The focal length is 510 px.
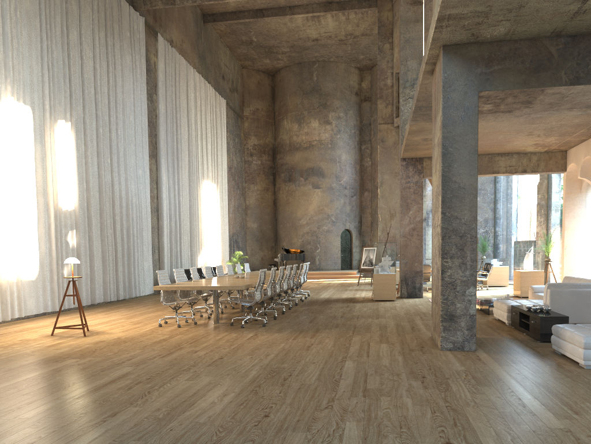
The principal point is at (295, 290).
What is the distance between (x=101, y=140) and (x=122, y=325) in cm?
617

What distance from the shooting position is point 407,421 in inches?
152

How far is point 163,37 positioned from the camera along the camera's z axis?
1766 cm

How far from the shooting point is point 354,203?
2856 centimetres

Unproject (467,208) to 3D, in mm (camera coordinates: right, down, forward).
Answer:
(2186, -1042, 6435)

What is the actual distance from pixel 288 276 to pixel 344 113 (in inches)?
730

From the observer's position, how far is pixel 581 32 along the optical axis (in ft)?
19.8

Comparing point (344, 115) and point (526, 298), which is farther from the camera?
point (344, 115)

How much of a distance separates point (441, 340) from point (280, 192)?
2341 centimetres

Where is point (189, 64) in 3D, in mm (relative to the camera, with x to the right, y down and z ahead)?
(-4108, -8760, 19672)

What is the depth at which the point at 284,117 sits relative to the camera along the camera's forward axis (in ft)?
92.9

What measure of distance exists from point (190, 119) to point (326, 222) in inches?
411

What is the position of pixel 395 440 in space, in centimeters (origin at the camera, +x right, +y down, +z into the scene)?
(69, 103, 348)

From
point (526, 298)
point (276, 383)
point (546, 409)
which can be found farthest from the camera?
point (526, 298)

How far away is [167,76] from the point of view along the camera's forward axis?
17574mm

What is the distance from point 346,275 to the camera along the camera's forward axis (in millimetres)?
25501

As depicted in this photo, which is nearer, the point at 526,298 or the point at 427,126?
the point at 427,126

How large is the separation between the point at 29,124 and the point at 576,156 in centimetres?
1270

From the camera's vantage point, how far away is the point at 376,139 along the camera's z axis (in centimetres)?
2827

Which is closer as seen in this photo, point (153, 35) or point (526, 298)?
point (526, 298)

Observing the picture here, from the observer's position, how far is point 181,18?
1934 centimetres

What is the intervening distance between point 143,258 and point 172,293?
22.2 feet

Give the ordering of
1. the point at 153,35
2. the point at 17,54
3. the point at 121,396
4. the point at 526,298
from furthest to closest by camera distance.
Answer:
the point at 153,35
the point at 526,298
the point at 17,54
the point at 121,396
